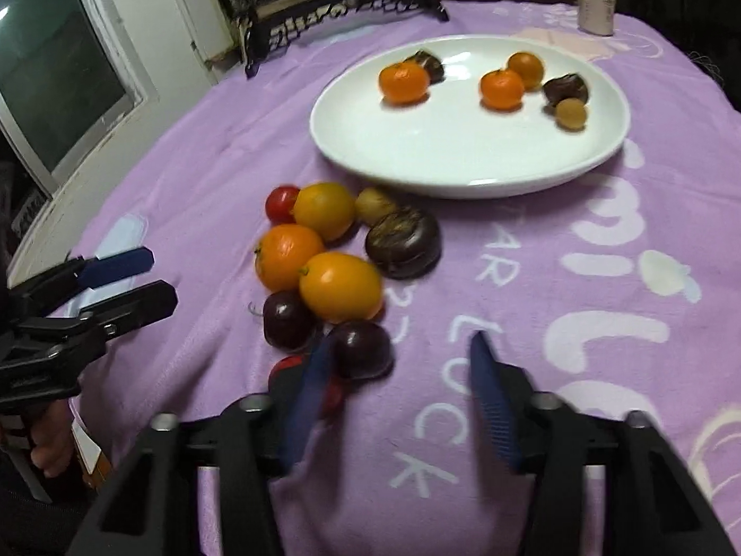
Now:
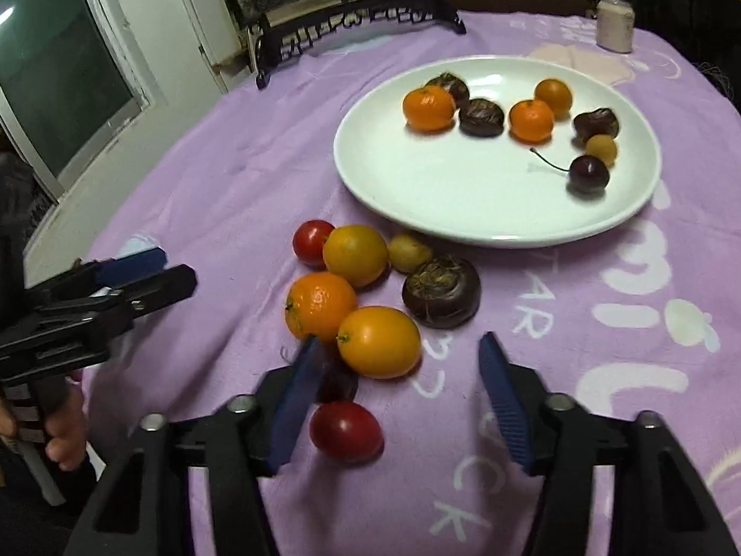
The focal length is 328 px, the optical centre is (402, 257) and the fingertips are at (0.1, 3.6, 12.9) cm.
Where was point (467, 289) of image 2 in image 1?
[425, 235]
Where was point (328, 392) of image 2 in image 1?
[290, 340]
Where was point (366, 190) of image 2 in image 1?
[338, 151]
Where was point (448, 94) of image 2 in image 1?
[422, 69]
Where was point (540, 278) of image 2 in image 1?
[505, 228]
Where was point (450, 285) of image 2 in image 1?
[408, 231]
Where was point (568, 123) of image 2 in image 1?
[539, 92]
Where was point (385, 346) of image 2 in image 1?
[345, 288]
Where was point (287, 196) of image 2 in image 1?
[266, 169]
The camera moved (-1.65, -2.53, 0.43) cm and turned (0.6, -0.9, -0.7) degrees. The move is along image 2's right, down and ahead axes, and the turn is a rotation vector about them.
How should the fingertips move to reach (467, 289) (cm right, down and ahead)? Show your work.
In image 1: (425, 235)
Lens distortion: small
With the camera's turn undone = (425, 235) rotated by (-0.6, 0.9, 0.7) degrees = (430, 239)
Shift in y = 239 - 289 = -50 px
Pixels from centre = 239 - 257 = -18 px
Depth = (focal length * move down - pixels from centre * move ahead) / shift = (328 * (-2.53) - (-18) * 0.43) / (-50) = (-829.84 - (-7.74)) / (-50) = -822.1 / (-50) = 16.4 cm
Right of the camera = (x - centre x) * depth / focal length = (467 - 402) * 16.4 / 328 = 3.2 cm
Down from the camera = (y - centre y) * depth / focal length = (289 - 257) * 16.4 / 328 = 1.6 cm
Offset = (right, down, depth) - fingertips = (3.2, 1.6, 16.4) - (0.1, 3.6, 12.9) = (3.1, -2.0, 3.5) cm
Between the fingers? no
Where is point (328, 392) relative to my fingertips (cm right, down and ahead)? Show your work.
In image 1: (290, 340)
Lens distortion: too large to triangulate
Estimated depth ~ 14.4 cm
Right of the camera ~ -3.6 cm
Down from the camera ~ 6.4 cm
Offset = (right, down, depth) - fingertips = (-3.6, 6.4, 14.4) - (0.1, 3.6, 12.9) = (-3.7, 2.8, 1.5) cm
Between the fingers? no
